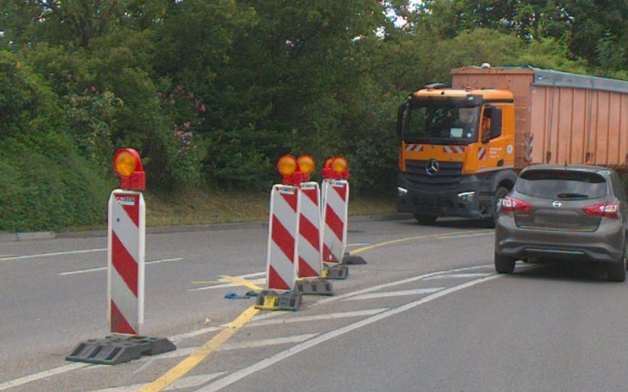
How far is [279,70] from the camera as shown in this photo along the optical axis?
30.6 meters

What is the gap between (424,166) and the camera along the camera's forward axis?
99.9ft

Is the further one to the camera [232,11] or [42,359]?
[232,11]

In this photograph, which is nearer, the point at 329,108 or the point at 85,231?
the point at 85,231

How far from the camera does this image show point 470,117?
1257 inches

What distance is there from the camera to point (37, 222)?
2133 centimetres

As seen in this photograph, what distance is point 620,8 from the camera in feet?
166

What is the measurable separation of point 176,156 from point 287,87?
5.26 meters

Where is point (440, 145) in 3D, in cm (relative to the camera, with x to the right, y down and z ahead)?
(307, -117, 3019)

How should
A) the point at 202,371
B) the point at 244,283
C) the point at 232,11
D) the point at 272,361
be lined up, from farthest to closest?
the point at 232,11
the point at 244,283
the point at 272,361
the point at 202,371

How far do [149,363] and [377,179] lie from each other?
27056 mm

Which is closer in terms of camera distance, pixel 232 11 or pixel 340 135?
pixel 232 11

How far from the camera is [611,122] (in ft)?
114

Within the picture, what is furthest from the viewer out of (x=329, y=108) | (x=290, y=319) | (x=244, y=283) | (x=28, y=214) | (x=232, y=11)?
(x=329, y=108)

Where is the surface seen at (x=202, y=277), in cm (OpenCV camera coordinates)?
(-133, 93, 1492)

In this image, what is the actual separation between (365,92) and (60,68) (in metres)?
11.2

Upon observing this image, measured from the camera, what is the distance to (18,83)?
864 inches

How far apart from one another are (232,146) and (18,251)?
12.2 meters

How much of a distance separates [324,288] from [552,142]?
63.2ft

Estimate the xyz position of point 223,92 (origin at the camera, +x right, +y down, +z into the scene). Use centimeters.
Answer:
(-212, -234, 2938)

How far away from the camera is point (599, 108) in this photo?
34.0 m

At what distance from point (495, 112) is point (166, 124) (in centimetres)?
838

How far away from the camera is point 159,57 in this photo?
96.5ft
